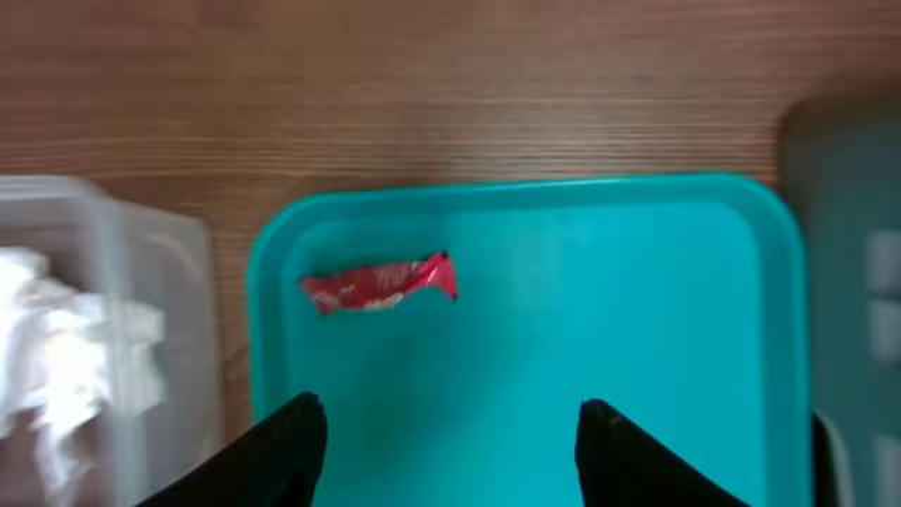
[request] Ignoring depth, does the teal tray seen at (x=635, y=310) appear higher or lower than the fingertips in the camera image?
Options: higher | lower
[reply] higher
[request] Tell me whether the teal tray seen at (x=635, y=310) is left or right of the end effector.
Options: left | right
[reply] right
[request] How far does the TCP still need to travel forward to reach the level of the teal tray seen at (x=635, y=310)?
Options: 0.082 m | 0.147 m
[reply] 0.147 m
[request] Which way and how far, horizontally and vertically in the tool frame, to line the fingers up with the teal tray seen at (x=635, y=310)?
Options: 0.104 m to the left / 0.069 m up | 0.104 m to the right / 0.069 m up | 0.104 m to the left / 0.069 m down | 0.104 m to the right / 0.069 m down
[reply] 0.104 m to the right / 0.069 m down
